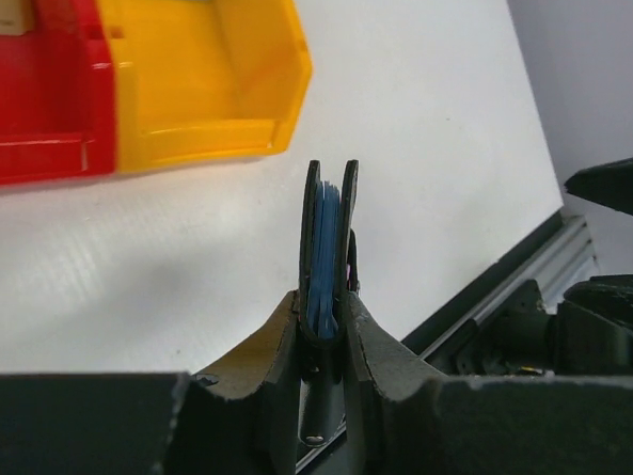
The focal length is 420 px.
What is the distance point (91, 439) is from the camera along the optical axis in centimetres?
3.0

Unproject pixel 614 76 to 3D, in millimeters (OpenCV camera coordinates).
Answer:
(406, -220, 562)

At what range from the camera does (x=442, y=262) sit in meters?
0.449

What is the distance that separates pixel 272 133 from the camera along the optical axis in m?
0.294

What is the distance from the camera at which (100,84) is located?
0.204 m

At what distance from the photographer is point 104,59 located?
0.199m

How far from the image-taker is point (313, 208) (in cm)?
13.8

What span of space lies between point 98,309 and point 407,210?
0.950ft

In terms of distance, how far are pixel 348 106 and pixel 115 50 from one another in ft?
0.756

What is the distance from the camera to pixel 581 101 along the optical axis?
60.0 centimetres

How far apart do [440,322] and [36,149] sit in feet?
1.242

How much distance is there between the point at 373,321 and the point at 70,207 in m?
0.219

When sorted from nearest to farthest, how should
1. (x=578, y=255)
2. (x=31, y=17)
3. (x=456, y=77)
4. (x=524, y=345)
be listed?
1. (x=31, y=17)
2. (x=524, y=345)
3. (x=456, y=77)
4. (x=578, y=255)

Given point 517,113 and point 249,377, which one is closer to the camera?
point 249,377

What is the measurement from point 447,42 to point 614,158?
31.8cm

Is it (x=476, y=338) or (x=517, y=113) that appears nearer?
(x=476, y=338)

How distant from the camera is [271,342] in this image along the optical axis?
95 millimetres

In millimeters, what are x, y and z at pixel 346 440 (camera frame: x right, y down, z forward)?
(25, 172, 348)

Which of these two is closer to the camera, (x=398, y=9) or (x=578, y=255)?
(x=398, y=9)

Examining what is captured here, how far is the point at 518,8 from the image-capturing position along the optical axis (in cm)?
60.8

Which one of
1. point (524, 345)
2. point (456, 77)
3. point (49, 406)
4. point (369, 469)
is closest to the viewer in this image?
point (49, 406)

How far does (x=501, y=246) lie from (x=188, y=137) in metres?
0.410

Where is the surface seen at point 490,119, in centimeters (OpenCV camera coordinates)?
(22.2, -15.1, 53.1)
